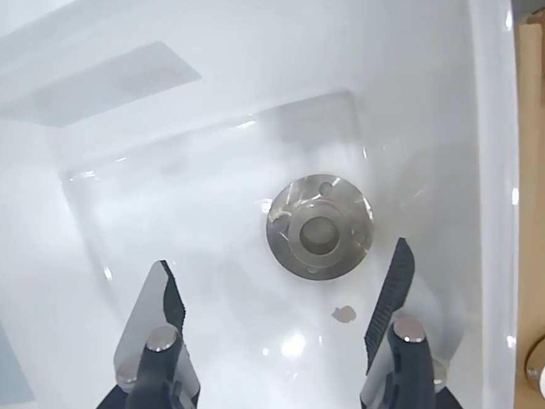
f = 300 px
Width of the metal flange at 319,232 please.
(1) 21 centimetres
(2) 11 centimetres
(3) 6 centimetres

3

Along the viewing direction, how far away is the metal flange at 319,232?
(1) 17 centimetres
(2) 37 centimetres

1

